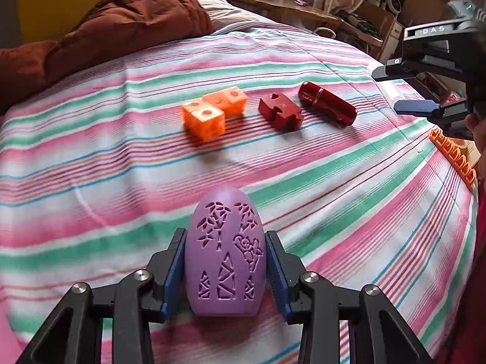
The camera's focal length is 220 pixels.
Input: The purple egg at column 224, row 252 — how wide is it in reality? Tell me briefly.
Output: Just about 39mm.
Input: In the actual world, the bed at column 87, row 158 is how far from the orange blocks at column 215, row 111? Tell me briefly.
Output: Roughly 110mm.
